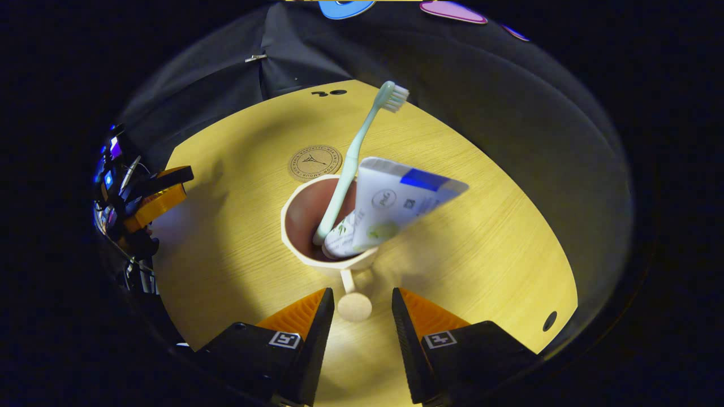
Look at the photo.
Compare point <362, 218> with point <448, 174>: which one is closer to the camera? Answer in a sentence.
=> Point <362, 218> is in front.
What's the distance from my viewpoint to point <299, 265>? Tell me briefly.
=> Somewhere near 19.3 cm.
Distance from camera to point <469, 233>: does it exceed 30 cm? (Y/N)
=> N
